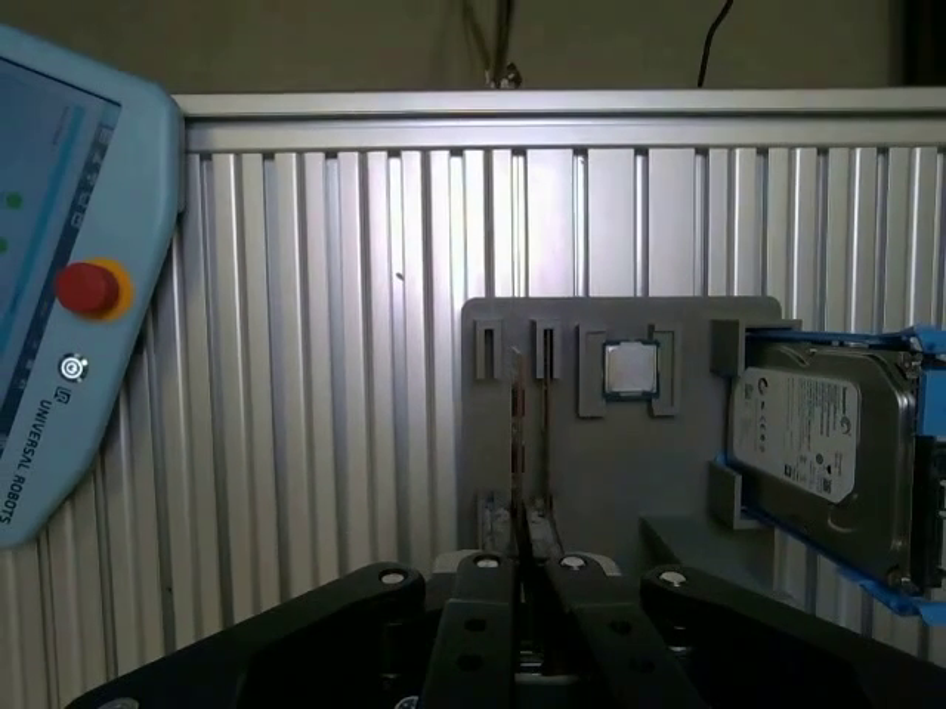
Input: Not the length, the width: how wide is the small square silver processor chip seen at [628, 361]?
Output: The physical width of the small square silver processor chip seen at [628, 361] comes out to 33 mm.
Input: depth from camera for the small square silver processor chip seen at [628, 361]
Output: In camera coordinates, the small square silver processor chip seen at [628, 361] has a depth of 361 mm.
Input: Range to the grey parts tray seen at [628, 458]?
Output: The camera sees the grey parts tray seen at [628, 458] at a depth of 377 mm.
